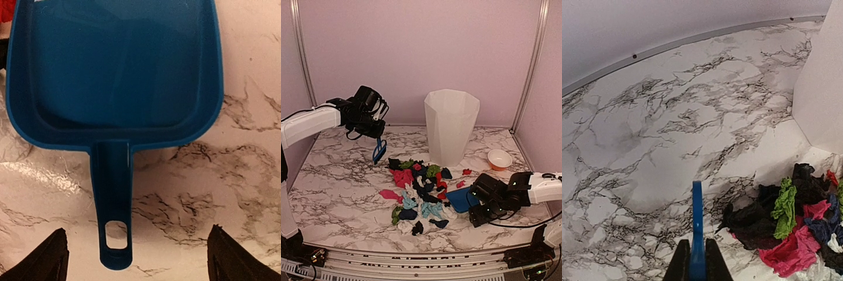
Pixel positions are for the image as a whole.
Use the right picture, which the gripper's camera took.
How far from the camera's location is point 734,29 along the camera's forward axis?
1.255 ft

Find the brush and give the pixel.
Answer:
(697, 225)

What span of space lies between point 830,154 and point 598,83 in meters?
0.450

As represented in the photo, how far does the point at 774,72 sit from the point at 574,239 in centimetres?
46.4

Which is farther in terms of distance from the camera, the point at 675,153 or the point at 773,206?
the point at 675,153

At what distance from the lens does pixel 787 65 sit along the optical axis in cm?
35.3

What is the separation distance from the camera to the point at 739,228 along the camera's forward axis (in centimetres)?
21.8

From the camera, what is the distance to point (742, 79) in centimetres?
34.0

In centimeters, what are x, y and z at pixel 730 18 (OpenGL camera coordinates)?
(6.5, 26.9, -38.0)

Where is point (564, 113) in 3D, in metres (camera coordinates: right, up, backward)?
(-0.270, 0.055, -0.321)

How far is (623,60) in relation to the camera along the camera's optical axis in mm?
359

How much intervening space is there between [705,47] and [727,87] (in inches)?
4.07

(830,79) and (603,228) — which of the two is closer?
(830,79)

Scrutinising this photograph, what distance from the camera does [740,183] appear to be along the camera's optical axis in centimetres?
28.3

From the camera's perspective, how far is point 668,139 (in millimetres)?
304

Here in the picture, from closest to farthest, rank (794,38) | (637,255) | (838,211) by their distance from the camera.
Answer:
1. (838,211)
2. (637,255)
3. (794,38)

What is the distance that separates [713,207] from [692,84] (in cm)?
20.7

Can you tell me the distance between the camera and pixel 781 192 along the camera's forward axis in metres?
0.244
